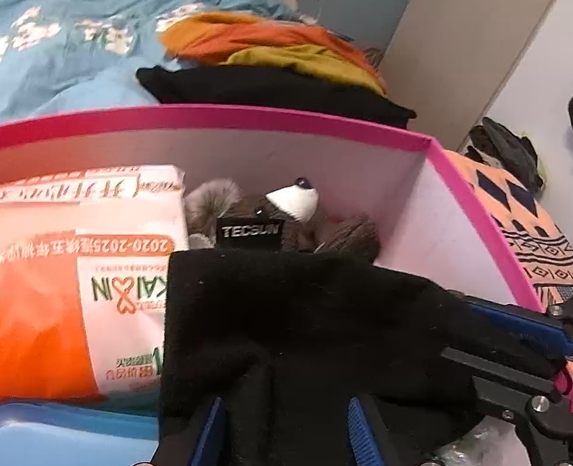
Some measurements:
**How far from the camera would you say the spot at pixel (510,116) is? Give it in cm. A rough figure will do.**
138 centimeters

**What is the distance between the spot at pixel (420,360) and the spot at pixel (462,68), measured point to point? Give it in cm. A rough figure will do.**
193 centimeters

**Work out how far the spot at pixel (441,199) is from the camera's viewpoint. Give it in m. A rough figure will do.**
0.21 meters

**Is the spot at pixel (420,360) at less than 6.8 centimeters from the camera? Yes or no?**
No

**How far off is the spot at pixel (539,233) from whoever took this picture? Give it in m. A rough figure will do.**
0.45 meters

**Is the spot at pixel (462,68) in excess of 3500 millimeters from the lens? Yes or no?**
No

